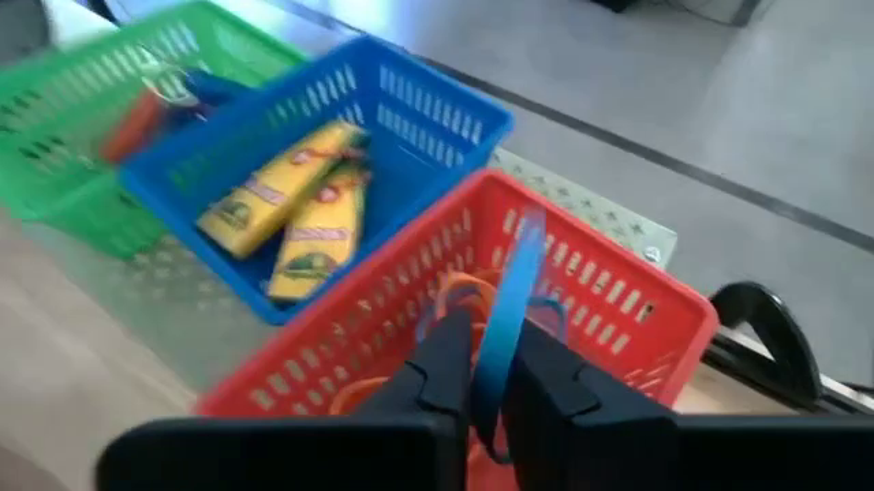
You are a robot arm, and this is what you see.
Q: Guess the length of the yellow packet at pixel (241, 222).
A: I'd put the yellow packet at pixel (241, 222) at 9.5 cm.
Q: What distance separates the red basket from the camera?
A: Looks like 18.2 cm.
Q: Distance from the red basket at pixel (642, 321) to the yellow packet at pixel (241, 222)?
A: Around 19.0 cm, point to point.
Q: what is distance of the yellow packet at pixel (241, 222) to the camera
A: About 21.5 cm from the camera.
